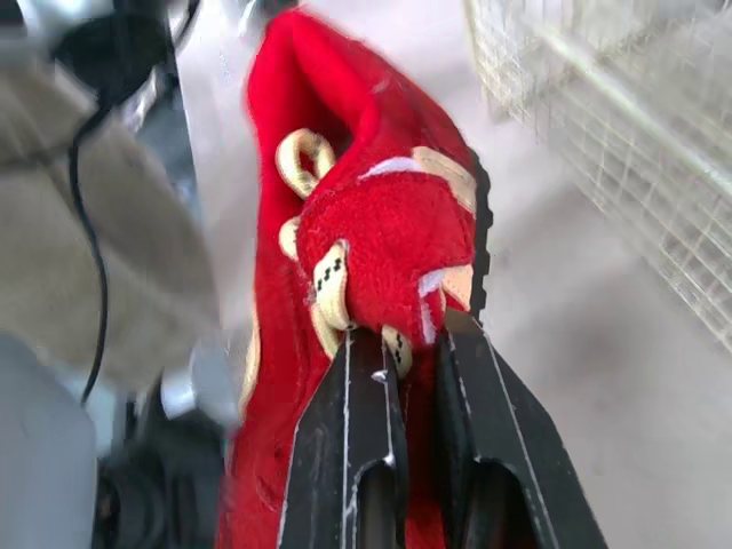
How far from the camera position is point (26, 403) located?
0.750 ft

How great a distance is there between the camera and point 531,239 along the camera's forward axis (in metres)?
0.234

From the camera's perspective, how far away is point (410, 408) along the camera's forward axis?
7.5cm

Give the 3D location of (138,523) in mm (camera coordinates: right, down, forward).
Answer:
(-146, 156, 283)

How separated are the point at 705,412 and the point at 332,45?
19.0 cm

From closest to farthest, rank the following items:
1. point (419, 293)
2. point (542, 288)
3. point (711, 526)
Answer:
point (419, 293) → point (711, 526) → point (542, 288)

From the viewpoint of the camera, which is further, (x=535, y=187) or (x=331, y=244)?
(x=535, y=187)

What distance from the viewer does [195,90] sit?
1.413 feet

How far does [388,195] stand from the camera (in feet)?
0.255

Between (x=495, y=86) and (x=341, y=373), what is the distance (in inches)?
10.68

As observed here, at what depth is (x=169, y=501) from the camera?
31.2cm

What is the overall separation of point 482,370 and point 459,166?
42 mm

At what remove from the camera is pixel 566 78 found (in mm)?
266

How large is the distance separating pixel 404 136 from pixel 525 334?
155 mm

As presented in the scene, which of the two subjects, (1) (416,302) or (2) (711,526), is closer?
(1) (416,302)

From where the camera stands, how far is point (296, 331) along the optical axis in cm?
10.3

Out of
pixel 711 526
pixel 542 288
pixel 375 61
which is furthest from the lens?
pixel 542 288

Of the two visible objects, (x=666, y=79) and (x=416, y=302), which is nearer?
(x=416, y=302)

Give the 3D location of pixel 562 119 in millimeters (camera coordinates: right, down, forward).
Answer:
(113, -93, 258)

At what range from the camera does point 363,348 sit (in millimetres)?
75

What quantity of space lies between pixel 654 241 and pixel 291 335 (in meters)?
0.188

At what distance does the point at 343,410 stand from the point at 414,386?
1.7 cm

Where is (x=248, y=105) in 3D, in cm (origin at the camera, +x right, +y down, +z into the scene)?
(-3.1, -4.6, 11.8)
